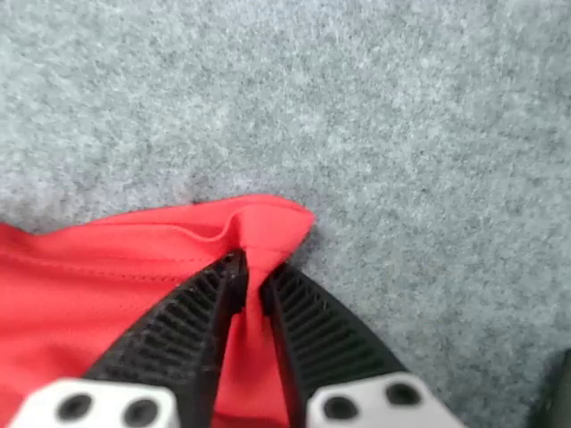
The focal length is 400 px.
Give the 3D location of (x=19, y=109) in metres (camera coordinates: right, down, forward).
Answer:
(-0.074, -0.029, 0.116)

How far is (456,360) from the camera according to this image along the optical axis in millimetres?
128

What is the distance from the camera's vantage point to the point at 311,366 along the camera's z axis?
0.09 m

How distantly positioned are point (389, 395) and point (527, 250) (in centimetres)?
7.8

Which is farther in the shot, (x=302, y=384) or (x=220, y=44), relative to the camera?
(x=220, y=44)

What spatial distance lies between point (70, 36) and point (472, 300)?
0.14 metres

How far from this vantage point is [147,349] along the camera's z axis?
3.47 inches

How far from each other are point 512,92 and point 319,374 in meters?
0.10

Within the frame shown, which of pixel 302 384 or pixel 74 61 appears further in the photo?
pixel 74 61

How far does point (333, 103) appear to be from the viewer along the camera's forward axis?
0.390 ft

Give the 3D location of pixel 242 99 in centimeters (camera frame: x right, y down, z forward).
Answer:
(-1.1, -3.2, 11.8)

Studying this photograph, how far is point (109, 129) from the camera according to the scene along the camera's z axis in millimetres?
117

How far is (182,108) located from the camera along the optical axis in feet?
0.39

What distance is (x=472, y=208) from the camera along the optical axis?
12.4 centimetres

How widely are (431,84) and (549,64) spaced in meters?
0.04

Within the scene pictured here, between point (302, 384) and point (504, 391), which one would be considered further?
point (504, 391)

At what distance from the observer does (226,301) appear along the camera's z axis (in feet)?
0.35

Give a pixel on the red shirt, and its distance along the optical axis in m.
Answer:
[108, 277], 0.118 m
